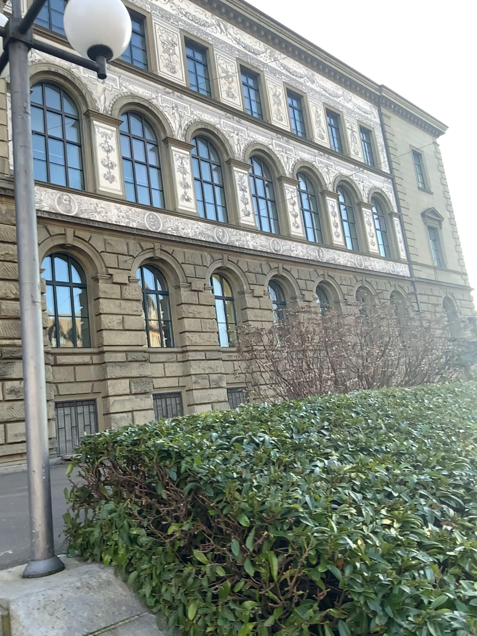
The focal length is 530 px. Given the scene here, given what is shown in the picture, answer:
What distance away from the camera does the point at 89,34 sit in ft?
12.3

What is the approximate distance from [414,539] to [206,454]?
94 cm

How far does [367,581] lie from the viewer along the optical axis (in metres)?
1.78

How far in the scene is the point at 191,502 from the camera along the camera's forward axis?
2387 millimetres

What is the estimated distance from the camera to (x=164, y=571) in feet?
7.79

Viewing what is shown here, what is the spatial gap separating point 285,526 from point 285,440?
2.01ft

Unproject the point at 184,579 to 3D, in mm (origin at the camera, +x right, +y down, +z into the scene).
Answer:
(-230, 1151, 2275)

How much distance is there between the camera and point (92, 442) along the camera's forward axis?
3141 mm

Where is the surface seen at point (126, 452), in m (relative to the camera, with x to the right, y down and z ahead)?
(-0.59, 0.75, 2.81)

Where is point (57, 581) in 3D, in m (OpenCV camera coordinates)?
(-0.87, 1.31, 2.56)

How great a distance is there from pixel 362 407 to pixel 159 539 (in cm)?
153

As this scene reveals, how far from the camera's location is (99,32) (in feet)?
12.3

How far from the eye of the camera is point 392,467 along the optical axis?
2521mm

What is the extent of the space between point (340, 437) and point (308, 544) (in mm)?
890

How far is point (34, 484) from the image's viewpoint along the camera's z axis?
280 cm

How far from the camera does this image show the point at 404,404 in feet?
11.5

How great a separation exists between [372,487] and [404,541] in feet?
1.16
